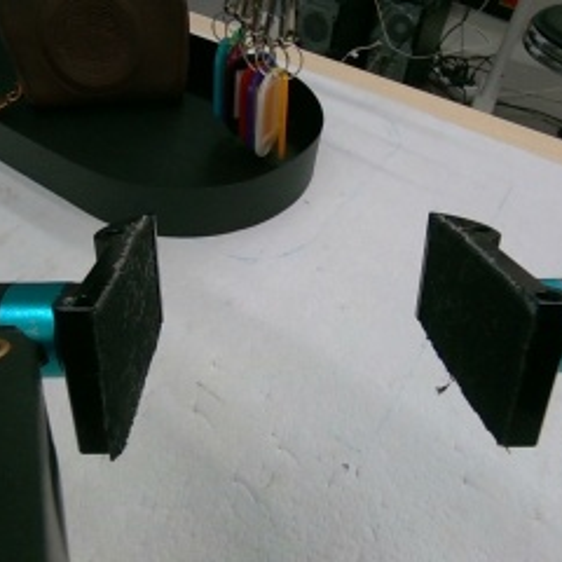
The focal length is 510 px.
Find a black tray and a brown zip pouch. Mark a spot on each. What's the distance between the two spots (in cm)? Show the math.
Black tray: pixel (141, 158), depth ≈ 29.4 cm
Brown zip pouch: pixel (97, 50), depth ≈ 30.2 cm
Difference across the image ≈ 7.2 cm
Depth difference = 30.2 − 29.4 = 0.8 cm
Total distance = √(difference across the image² + depth difference²) = √(7.2² + 0.8²) = 7.2 cm
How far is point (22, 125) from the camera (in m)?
0.311
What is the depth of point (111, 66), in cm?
30.8
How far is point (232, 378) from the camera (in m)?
0.197
